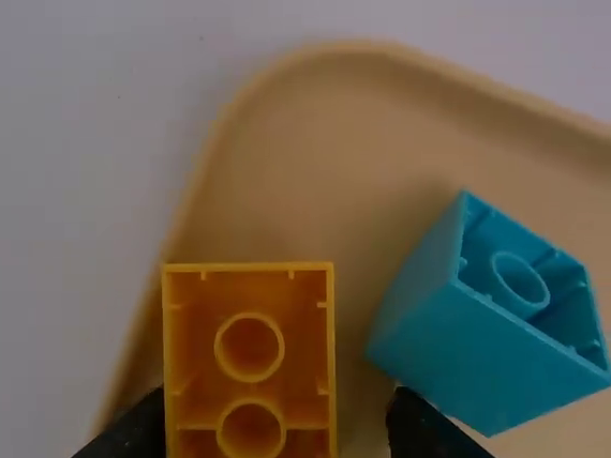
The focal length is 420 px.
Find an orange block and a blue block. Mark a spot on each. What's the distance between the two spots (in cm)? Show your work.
Orange block: at (250, 326), depth ≈ 8.0 cm
Blue block: at (488, 326), depth ≈ 7.2 cm
Offset across the image ≈ 4.1 cm
Depth offset = 8.0 - 7.2 = 0.8 cm
Total distance = √(offset across the image² + depth offset²) = √(4.1² + 0.8²) = 4.2 cm
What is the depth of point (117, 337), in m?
0.101
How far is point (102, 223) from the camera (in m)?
0.101
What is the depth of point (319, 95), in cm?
9.7
